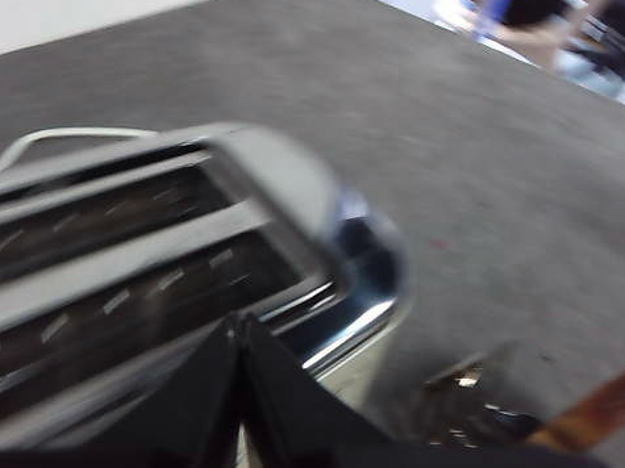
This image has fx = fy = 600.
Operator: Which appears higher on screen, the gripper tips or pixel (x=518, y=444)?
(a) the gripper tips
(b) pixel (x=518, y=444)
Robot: a
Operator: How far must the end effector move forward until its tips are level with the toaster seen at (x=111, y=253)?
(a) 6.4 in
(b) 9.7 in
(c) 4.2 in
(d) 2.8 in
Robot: c
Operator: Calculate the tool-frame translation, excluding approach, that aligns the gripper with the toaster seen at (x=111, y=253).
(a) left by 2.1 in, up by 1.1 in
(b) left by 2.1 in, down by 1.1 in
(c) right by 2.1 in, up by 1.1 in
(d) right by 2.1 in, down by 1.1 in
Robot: b
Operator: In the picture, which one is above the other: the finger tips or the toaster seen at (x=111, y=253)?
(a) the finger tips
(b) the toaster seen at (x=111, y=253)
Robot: b
